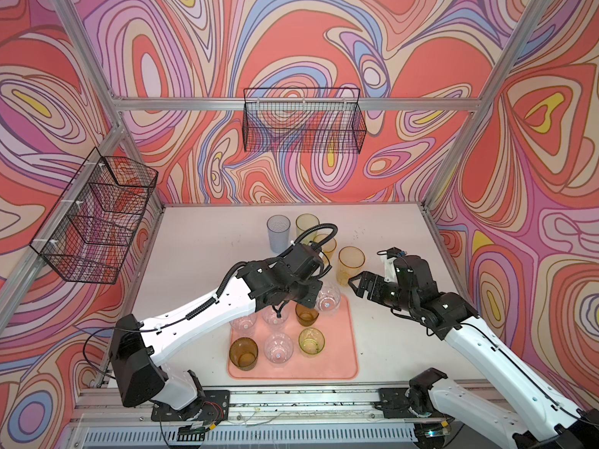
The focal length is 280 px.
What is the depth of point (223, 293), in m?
0.478
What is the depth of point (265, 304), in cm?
50.3
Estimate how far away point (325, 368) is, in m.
0.816
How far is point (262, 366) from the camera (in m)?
0.819
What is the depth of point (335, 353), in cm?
82.9
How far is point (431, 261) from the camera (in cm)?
104.7
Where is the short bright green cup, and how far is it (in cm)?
(311, 341), 85.0 cm
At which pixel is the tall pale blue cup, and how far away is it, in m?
(278, 226), 1.044 m
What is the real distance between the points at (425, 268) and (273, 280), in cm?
31.6
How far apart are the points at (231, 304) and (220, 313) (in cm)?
2.3
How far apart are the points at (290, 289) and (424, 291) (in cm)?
27.5
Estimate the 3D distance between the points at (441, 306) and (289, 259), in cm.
30.2
